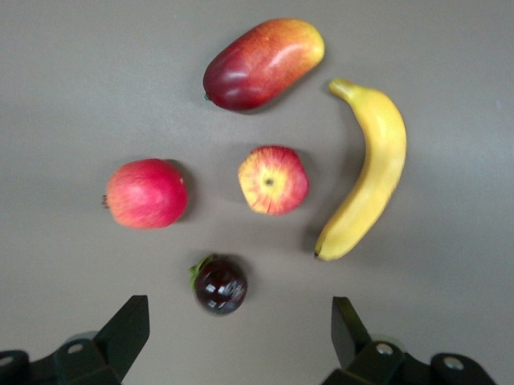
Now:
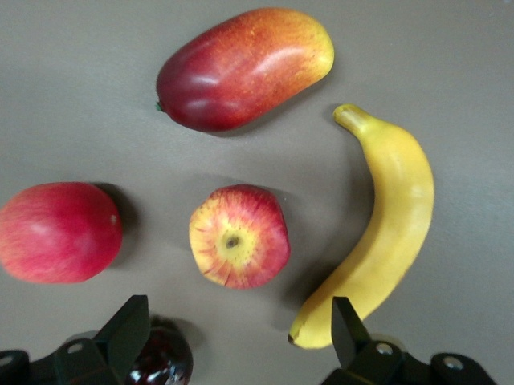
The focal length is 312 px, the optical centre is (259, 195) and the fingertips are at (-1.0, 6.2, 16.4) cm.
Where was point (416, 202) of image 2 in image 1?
[393, 143]
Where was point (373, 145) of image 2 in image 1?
[359, 106]
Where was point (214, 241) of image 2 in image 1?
[257, 182]
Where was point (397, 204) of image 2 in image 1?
[380, 146]
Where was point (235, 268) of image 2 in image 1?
[273, 199]
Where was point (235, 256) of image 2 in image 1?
[272, 190]
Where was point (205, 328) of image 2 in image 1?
[252, 257]
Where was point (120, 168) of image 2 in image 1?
[178, 147]
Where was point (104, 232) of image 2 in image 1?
[178, 189]
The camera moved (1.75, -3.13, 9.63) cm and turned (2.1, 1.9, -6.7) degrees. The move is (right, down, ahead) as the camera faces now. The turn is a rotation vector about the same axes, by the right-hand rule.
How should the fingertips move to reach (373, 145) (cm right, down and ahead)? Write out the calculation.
In image 1: (359, 106)
Lens distortion: small
Corrected for the turn = (359, 106) rotated by (-2.1, -1.9, 6.7) degrees = (356, 130)
Shift in x = 356 − 373 = -17 px
Pixels from centre = 356 − 259 = 97 px
Depth = (focal length × move right − pixels from centre × move ahead) ÷ shift = (312 × 1.75 − 97 × 9.63) ÷ (-17) = (546 − 934.11) ÷ (-17) = -388.11 ÷ (-17) = 22.8 cm
Right of the camera = (x − centre x) × depth ÷ focal length = (373 − 259) × 22.8 ÷ 312 = 8.3 cm
Down from the camera = (y − centre y) × depth ÷ focal length = (145 − 195) × 22.8 ÷ 312 = -3.7 cm
From the fingertips = (right, down, depth) − fingertips = (8.3, -3.7, 22.8) − (-1.0, 6.2, 16.4) = (9.3, -9.9, 6.4) cm
Between the fingers? no
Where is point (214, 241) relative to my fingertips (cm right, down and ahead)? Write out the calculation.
In image 1: (257, 182)
Lens distortion: small
Corrected for the turn = (257, 182) rotated by (-2.1, -1.9, 6.7) degrees = (248, 193)
Shift in y = 193 − 241 = -48 px
Pixels from centre = 193 − 195 = -2 px
Depth = (focal length × move down − pixels from centre × move ahead) ÷ shift = (312 × (-3.13) − (-2) × 9.63) ÷ (-48) = (-976.56 − (-19.26)) ÷ (-48) = -957.3 ÷ (-48) = 19.9 cm
Right of the camera = (x − centre x) × depth ÷ focal length = (214 − 259) × 19.9 ÷ 312 = -2.9 cm
Down from the camera = (y − centre y) × depth ÷ focal length = (241 − 195) × 19.9 ÷ 312 = 2.9 cm
From the fingertips = (right, down, depth) − fingertips = (-2.9, 2.9, 19.9) − (-1.0, 6.2, 16.4) = (-1.9, -3.3, 3.5) cm
Between the fingers? no
